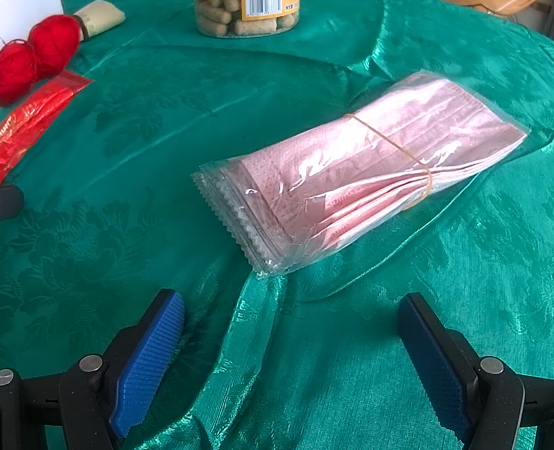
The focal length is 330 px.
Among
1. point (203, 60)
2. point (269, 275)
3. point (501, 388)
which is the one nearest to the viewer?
point (501, 388)

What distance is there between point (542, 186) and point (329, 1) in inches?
12.93

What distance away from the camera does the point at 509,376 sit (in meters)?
0.06

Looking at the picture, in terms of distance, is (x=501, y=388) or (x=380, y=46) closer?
(x=501, y=388)

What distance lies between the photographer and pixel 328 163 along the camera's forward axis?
0.13 m

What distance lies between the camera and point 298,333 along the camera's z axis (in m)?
0.11

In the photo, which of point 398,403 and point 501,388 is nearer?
point 501,388

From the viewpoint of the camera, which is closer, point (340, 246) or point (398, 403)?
point (398, 403)

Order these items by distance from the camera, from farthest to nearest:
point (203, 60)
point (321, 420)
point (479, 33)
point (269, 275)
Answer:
point (479, 33)
point (203, 60)
point (269, 275)
point (321, 420)

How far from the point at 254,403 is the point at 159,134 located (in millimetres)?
151

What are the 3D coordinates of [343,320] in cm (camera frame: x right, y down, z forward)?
(2.4, 3.4, 11.4)

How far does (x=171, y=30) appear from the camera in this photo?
0.956 ft

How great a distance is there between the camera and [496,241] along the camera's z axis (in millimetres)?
131

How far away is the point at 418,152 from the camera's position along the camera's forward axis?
0.14 metres

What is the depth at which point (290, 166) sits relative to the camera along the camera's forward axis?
130 mm

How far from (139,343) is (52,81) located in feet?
0.68

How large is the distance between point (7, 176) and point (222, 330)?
0.18 m

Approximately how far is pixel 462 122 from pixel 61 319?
0.22m

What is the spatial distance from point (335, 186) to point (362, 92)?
11.0cm

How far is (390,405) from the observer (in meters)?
0.10

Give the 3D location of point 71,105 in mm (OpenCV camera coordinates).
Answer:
(-162, -91, 212)

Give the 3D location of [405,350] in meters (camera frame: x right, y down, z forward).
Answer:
(0.045, 0.045, 0.106)

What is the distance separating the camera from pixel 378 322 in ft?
0.37
